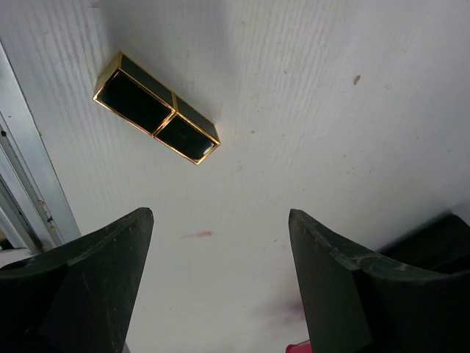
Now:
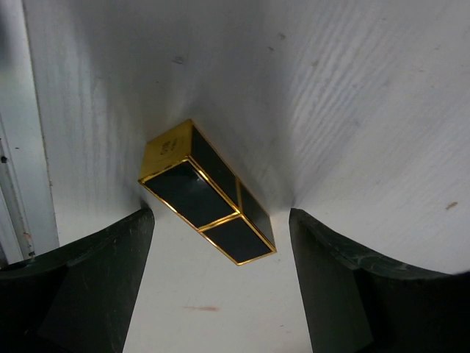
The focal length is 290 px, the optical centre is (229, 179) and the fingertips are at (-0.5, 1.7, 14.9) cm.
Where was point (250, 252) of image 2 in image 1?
[200, 148]
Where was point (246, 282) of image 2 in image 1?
[223, 196]
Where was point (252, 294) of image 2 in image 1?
[235, 209]
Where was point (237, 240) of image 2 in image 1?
[186, 139]
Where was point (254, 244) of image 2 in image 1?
[200, 139]
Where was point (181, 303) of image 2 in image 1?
[179, 232]
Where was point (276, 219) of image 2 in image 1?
[221, 126]
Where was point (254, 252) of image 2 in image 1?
[203, 147]
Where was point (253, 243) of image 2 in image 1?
[199, 139]
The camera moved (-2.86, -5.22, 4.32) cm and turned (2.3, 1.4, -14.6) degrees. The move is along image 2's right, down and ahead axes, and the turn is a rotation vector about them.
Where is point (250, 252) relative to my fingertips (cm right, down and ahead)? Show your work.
Match in image 1: (200, 148)
Lens distortion: small
With the camera's turn undone = (200, 148) rotated by (-2.3, -1.4, 14.6) degrees = (200, 152)
Disparity in y = 152 - 252 = -100 px
Pixels from centre = 152 - 179 = -27 px
Depth = (focal length × move down - pixels from centre × move ahead) / disparity = (290 × (-5.22) - (-27) × 4.32) / (-100) = (-1513.8 - (-116.64)) / (-100) = -1397.16 / (-100) = 14.0 cm
Right of the camera = (x - centre x) × depth / focal length = (250 - 229) × 14.0 / 290 = 1.0 cm
Down from the camera = (y - centre y) × depth / focal length = (252 - 179) × 14.0 / 290 = 3.5 cm
Offset = (right, down, depth) - fingertips = (1.0, 3.5, 14.0) - (-0.5, 1.7, 14.9) = (1.5, 1.8, -0.9) cm
Between the fingers? yes
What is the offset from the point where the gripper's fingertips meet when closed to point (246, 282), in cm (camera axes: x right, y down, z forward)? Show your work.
Match in image 1: (223, 196)
Lens distortion: small
With the camera's turn undone = (223, 196) rotated by (-2.3, -1.4, 14.6) degrees = (210, 205)
Disparity in y = 205 - 282 = -77 px
Pixels from centre = 205 - 179 = 26 px
Depth = (focal length × move down - pixels from centre × move ahead) / disparity = (290 × (-5.22) - 26 × 4.32) / (-77) = (-1513.8 - 112.32) / (-77) = -1626.12 / (-77) = 21.1 cm
Right of the camera = (x - centre x) × depth / focal length = (246 - 229) × 21.1 / 290 = 1.2 cm
Down from the camera = (y - centre y) × depth / focal length = (282 - 179) × 21.1 / 290 = 7.5 cm
Offset = (right, down, depth) - fingertips = (1.2, 7.5, 21.1) - (-0.5, 1.7, 14.9) = (1.7, 5.8, 6.2) cm
Between the fingers? no
